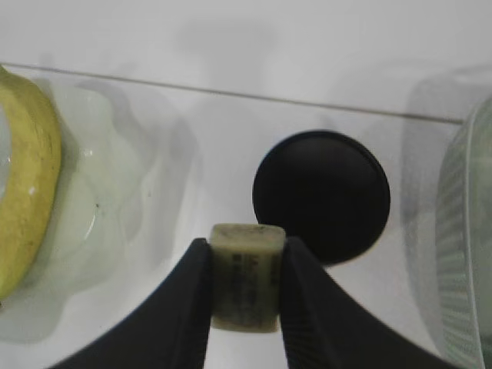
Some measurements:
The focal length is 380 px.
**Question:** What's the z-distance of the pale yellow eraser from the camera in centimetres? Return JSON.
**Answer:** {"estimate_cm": 10.5}

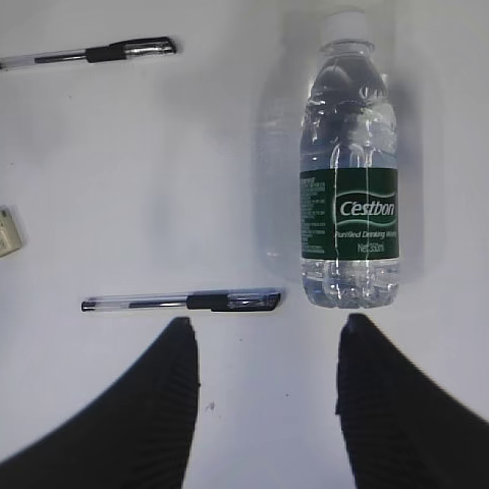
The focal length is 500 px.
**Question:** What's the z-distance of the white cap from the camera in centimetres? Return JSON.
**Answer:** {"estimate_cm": 29.9}

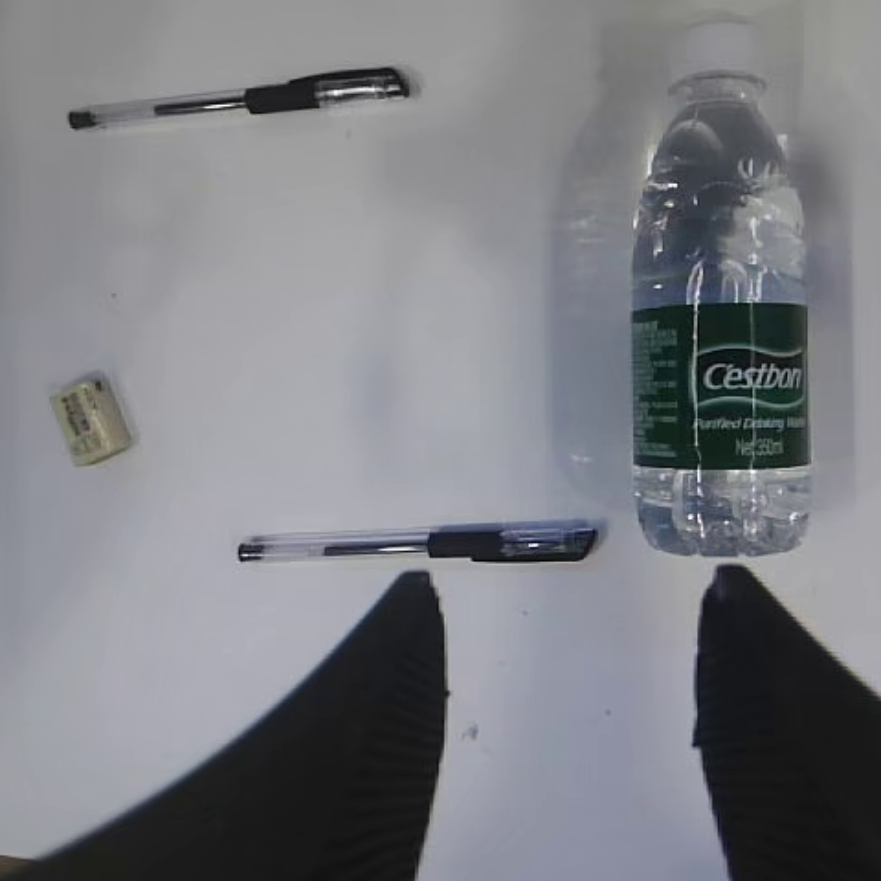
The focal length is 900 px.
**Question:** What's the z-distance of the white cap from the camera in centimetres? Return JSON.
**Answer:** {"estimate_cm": 29.8}

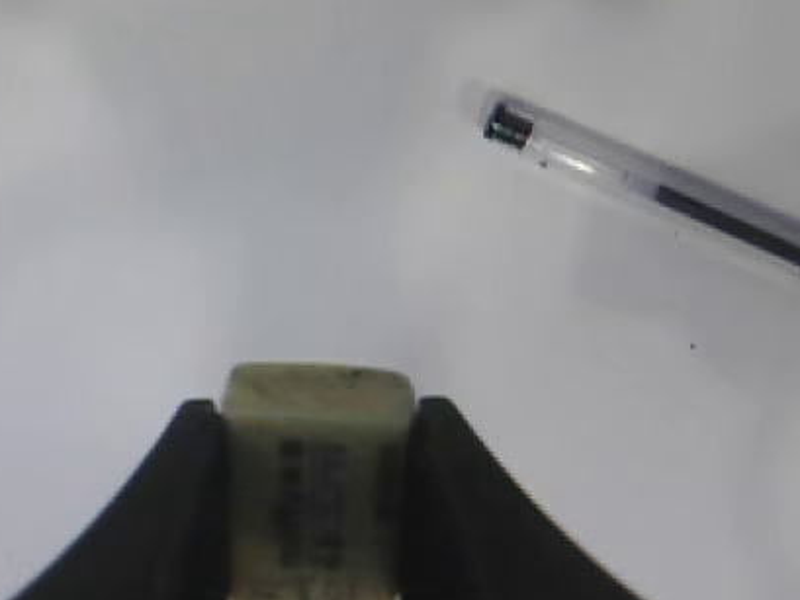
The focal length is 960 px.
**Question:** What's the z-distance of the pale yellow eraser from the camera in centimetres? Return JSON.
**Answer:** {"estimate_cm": 10.4}

